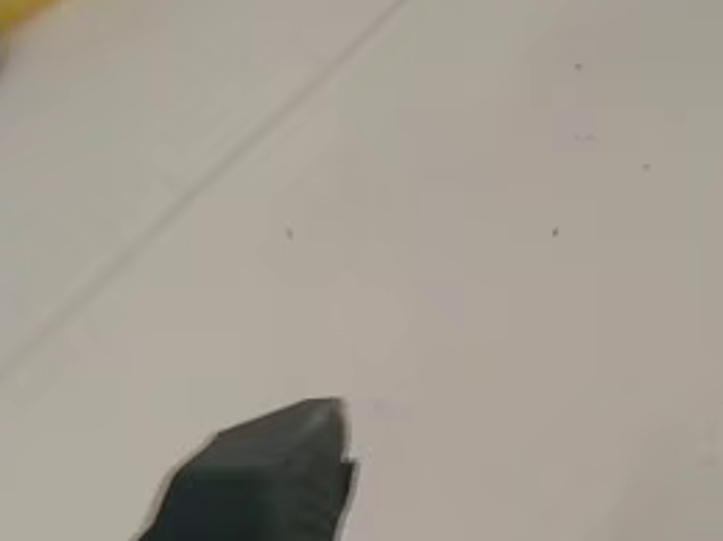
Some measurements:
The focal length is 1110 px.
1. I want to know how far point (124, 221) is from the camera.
39.6 cm or so.
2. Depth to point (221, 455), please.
Close to 8.8 cm.
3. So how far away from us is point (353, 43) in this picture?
It's about 43.4 cm away.
